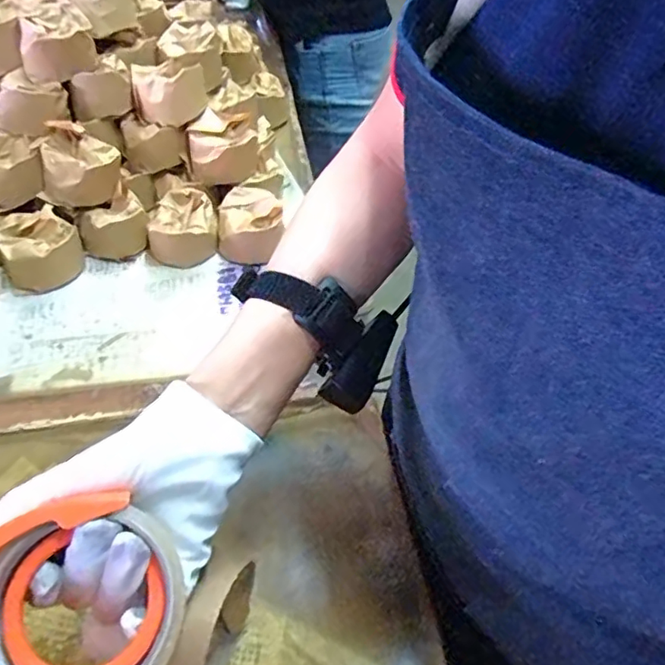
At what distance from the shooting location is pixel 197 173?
2.124 feet

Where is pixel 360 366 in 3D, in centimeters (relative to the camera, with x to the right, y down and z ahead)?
(1.9, 2.1, 38.5)

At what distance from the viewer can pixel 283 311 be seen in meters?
0.350

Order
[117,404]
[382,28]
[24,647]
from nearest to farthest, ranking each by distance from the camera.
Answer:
[24,647] < [117,404] < [382,28]

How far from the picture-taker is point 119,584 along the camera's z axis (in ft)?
0.930

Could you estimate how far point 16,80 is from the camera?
0.622m

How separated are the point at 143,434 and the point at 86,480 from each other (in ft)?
0.119

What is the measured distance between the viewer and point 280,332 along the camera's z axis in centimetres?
34.9

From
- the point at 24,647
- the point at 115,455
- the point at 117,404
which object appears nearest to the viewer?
the point at 24,647

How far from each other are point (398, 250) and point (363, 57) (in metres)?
0.930

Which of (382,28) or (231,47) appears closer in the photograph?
(231,47)

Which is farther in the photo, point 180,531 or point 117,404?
point 117,404

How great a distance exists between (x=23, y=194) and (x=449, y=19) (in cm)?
54.3

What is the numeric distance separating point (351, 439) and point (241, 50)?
0.611 m

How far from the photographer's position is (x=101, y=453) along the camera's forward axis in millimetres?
313

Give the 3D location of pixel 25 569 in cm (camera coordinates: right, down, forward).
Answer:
(-14.6, 11.1, 27.6)

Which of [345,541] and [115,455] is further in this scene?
[345,541]

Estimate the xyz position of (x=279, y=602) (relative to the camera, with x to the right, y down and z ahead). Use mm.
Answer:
(-37, 186, 412)

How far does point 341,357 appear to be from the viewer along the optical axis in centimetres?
38.3

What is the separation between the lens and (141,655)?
0.907 feet

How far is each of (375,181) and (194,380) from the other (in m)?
0.168

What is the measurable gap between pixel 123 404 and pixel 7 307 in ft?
0.602

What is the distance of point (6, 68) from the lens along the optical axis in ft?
2.035
